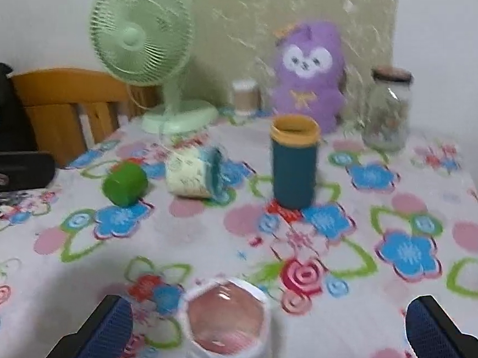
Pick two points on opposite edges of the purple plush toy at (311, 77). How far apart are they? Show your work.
Actual size: about 12.3 cm
Opposite edges: (276, 77), (341, 77)
Size in pixels = 341 - 276 = 65 px
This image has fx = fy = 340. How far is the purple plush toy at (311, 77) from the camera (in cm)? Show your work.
Depth = focal length * actual size / size in pixels = 340 * 12.3 / 65 = 64.3 cm
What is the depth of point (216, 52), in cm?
71.1
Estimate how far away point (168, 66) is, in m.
0.559
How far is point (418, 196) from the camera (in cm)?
46.2
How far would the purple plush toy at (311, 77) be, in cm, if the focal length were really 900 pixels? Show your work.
Depth = focal length * actual size / size in pixels = 900 * 12.3 / 65 = 170.3 cm
